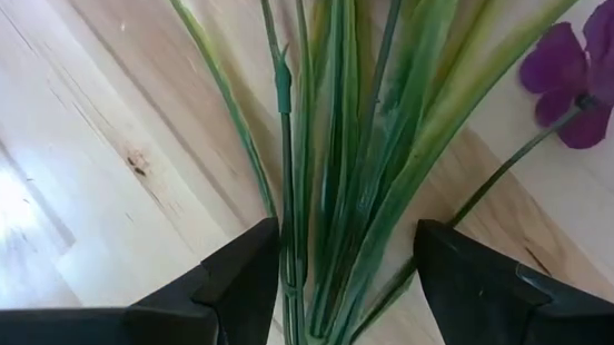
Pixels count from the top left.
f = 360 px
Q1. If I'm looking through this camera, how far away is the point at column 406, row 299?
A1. roughly 0.102 meters

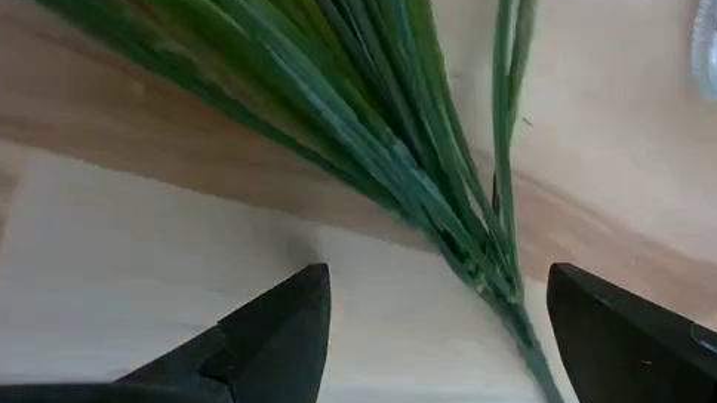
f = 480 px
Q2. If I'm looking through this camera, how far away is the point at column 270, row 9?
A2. roughly 0.086 meters

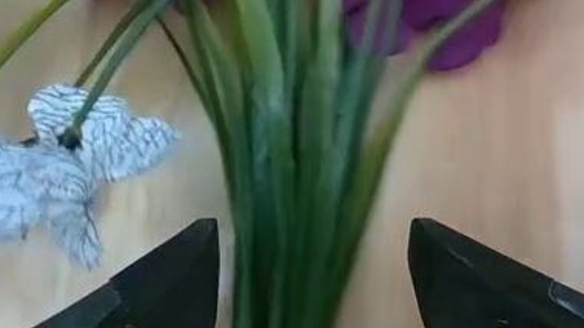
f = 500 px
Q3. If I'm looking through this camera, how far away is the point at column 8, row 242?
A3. roughly 0.125 meters

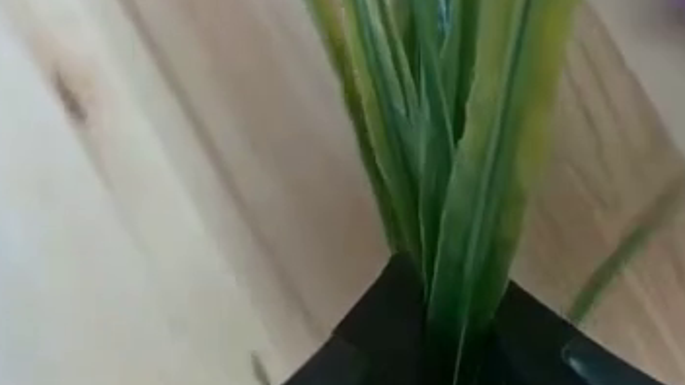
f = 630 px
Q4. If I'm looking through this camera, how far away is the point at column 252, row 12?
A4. roughly 0.123 meters

